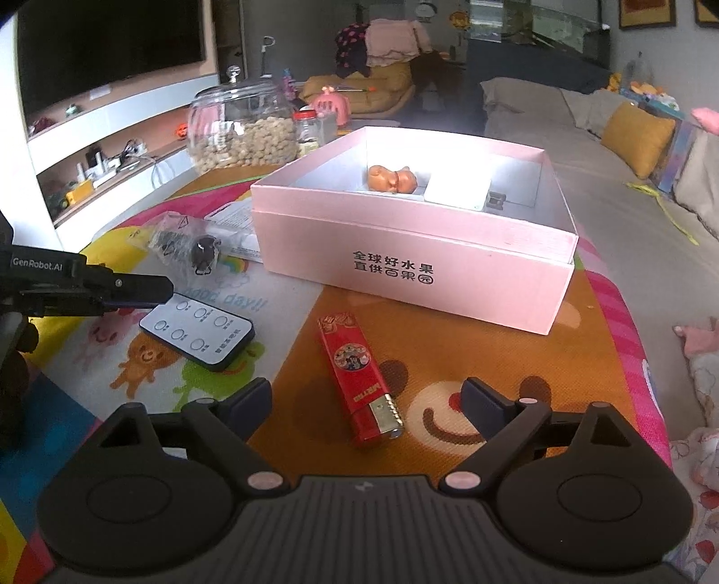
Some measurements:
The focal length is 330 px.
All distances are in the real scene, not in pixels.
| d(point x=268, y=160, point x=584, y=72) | 211.4 centimetres |
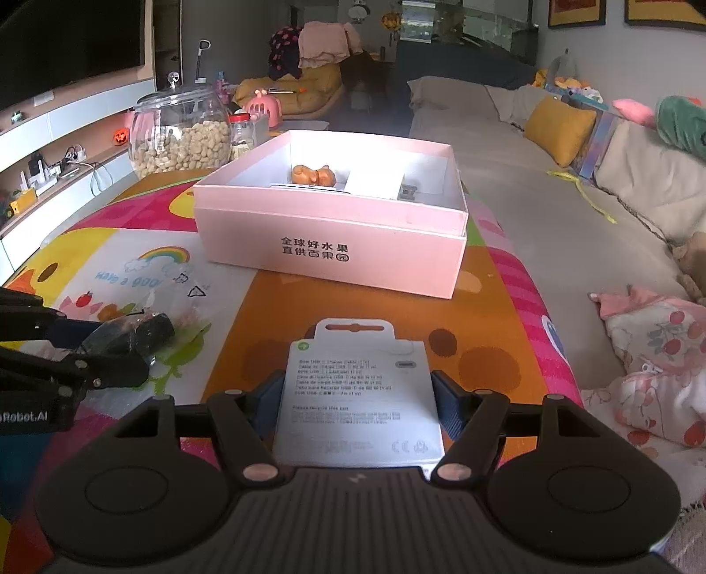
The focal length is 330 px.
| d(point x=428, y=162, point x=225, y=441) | 37.7 centimetres |
